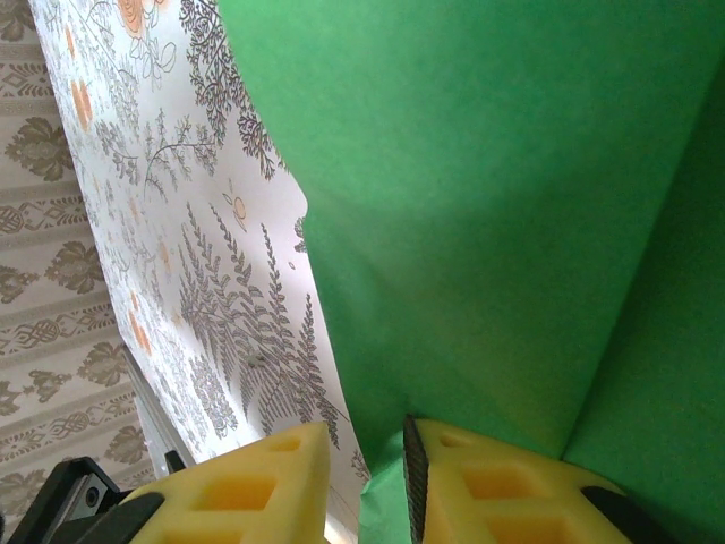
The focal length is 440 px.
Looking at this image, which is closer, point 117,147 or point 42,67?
point 117,147

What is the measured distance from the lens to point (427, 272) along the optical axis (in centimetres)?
7.7

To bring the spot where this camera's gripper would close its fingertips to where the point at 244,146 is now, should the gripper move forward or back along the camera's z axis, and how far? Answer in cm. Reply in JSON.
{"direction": "forward", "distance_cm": 3.8}

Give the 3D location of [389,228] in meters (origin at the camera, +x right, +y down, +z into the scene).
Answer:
(0.004, -0.008, 0.082)

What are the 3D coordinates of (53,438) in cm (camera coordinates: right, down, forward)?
(-41.4, 22.0, 57.9)

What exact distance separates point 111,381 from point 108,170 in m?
0.401

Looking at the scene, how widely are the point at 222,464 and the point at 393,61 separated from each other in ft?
0.231

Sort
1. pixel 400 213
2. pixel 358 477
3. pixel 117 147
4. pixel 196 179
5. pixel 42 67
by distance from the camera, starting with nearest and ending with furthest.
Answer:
1. pixel 400 213
2. pixel 358 477
3. pixel 196 179
4. pixel 117 147
5. pixel 42 67

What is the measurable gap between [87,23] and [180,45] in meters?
0.154

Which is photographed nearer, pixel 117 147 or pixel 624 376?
pixel 624 376

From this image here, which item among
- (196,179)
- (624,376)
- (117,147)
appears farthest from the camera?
(117,147)

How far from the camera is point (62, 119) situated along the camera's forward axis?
1.476 ft

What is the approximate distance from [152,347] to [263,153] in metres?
0.313

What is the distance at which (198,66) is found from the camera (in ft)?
0.466

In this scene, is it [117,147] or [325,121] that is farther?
[117,147]

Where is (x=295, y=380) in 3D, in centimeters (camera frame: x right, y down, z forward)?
(-2.4, 3.6, 14.8)

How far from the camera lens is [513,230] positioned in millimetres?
63

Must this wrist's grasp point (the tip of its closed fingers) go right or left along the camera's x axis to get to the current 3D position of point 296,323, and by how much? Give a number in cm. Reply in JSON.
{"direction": "left", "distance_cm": 2.2}

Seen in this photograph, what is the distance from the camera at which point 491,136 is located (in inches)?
2.41

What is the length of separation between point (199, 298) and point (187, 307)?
3.1cm

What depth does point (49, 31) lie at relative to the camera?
0.369 m

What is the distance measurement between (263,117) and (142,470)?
2.402 ft

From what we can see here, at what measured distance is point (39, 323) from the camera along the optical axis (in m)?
0.533

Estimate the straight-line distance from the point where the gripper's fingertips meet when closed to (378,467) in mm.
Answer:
19

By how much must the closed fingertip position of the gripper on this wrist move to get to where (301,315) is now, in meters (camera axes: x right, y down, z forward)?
(-0.020, -0.023, 0.037)

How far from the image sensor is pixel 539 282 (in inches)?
2.47

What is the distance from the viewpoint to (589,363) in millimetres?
61
